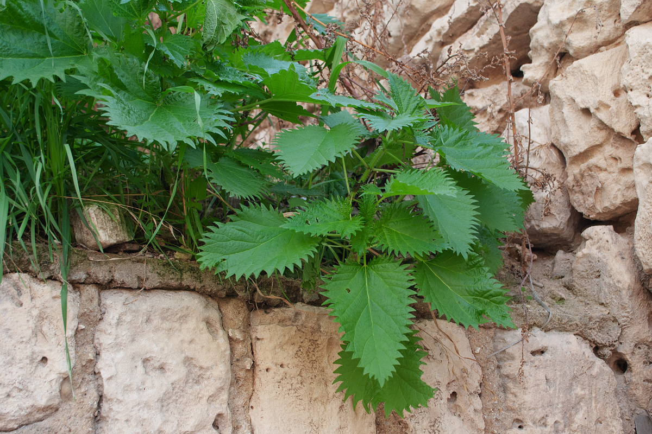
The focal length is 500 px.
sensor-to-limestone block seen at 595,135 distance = 75.5 cm
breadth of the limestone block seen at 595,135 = 12.6 cm
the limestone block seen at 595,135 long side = 24.4 cm
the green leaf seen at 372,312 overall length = 12.8 cm
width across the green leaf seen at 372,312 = 8.8 cm
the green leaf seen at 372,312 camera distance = 53.4 cm
